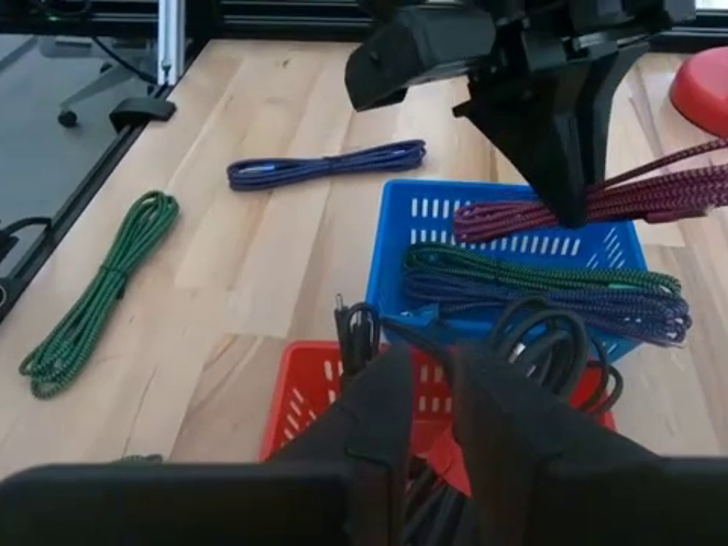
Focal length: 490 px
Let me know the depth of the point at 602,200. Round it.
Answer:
0.21 metres
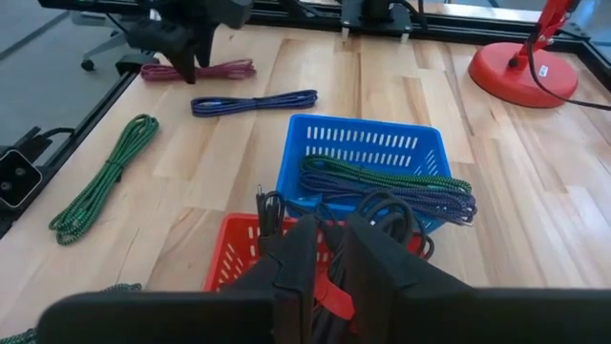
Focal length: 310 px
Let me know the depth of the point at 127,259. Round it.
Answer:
0.27 metres
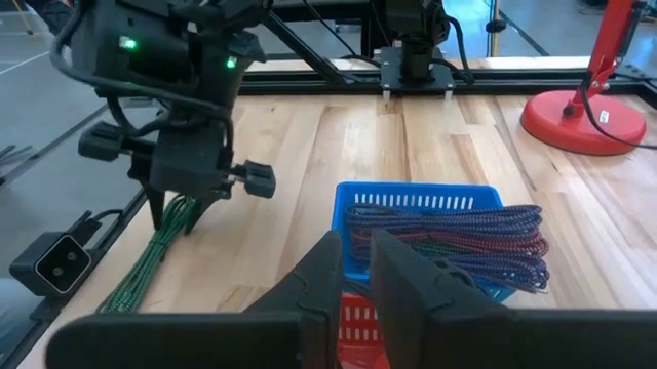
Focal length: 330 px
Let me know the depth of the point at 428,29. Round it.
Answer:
0.53 metres
